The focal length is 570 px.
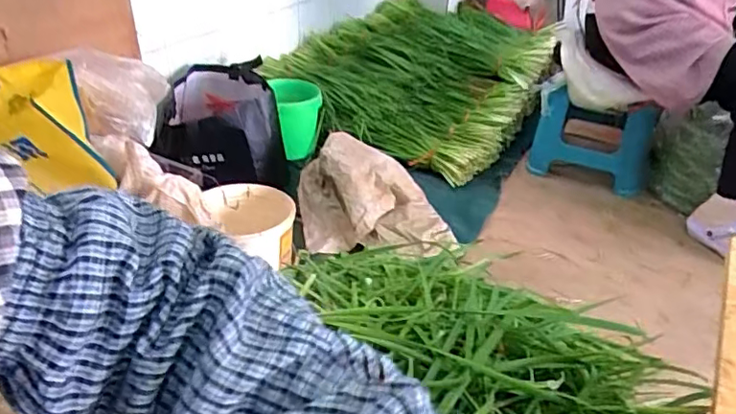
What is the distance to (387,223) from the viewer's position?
127.2cm

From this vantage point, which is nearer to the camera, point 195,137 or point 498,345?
point 498,345

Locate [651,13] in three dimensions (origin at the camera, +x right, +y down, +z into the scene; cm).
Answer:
(57.5, -39.2, 116.1)

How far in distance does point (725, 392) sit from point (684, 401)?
0.16m

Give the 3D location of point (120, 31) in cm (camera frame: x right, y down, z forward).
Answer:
(-58.0, -41.1, 133.9)

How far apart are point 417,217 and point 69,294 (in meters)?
1.07

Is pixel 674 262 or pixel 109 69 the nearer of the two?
pixel 109 69

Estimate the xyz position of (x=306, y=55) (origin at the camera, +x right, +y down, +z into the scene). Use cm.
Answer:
(-17.8, -43.7, 164.6)

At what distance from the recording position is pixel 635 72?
1.26 meters

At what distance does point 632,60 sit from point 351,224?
71.2 cm

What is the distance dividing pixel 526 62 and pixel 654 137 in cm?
38.0

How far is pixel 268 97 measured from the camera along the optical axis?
4.545 ft

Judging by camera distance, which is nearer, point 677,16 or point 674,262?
point 677,16

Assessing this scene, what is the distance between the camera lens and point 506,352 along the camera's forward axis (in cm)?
52.0

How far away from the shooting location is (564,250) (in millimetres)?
1298

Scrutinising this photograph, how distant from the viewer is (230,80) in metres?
1.39

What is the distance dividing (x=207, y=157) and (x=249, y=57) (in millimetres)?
444

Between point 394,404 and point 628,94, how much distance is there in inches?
48.76

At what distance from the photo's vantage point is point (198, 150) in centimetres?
135.9

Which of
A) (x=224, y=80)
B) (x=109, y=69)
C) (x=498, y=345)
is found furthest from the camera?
(x=224, y=80)

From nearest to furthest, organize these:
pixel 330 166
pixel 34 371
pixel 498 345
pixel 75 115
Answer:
pixel 34 371 < pixel 498 345 < pixel 75 115 < pixel 330 166

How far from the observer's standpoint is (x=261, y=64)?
1595 mm

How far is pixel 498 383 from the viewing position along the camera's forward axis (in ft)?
1.61
